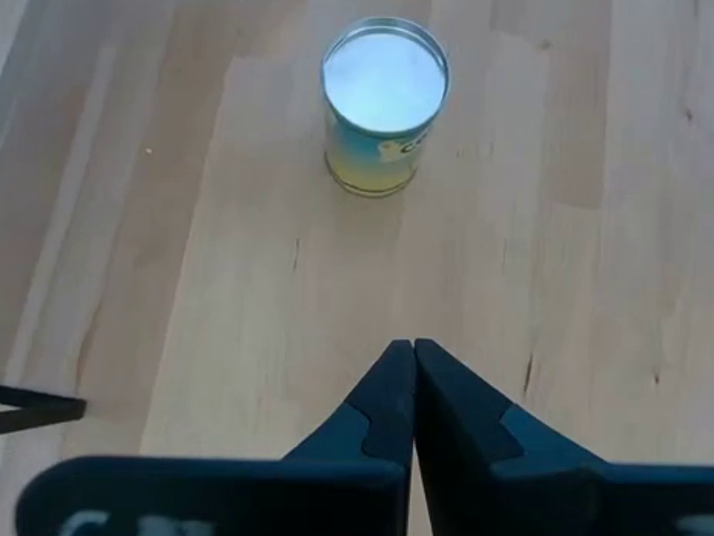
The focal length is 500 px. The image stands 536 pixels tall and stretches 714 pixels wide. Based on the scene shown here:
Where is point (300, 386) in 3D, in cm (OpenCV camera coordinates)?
(-3.7, 7.6, 32.1)

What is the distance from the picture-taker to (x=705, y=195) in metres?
0.36

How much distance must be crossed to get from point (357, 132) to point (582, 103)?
0.21m

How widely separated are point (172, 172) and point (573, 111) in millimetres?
295

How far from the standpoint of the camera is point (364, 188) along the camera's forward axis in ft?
1.10

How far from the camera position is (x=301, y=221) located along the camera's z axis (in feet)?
1.13

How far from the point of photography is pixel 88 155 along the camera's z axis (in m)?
0.35

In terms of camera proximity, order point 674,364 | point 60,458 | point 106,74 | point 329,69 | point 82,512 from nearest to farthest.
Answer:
point 82,512
point 329,69
point 60,458
point 674,364
point 106,74

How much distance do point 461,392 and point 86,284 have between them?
0.32m

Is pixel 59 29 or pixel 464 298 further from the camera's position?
pixel 59 29

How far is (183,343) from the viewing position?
0.32 m

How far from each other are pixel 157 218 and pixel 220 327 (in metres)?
0.09

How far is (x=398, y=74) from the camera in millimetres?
266

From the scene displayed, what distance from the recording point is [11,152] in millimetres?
346

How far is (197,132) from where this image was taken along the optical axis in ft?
1.16

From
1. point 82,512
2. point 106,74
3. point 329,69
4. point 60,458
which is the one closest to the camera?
point 82,512

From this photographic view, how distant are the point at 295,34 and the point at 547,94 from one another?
0.637ft

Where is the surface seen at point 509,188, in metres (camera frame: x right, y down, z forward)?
(0.109, -0.057, 0.354)

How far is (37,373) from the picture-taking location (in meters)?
0.32

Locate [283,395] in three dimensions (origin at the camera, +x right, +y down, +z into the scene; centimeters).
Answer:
(-4.7, 8.2, 31.9)

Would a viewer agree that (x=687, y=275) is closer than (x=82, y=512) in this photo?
No

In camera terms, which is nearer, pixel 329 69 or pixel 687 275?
pixel 329 69

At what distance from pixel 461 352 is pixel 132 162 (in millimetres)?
261
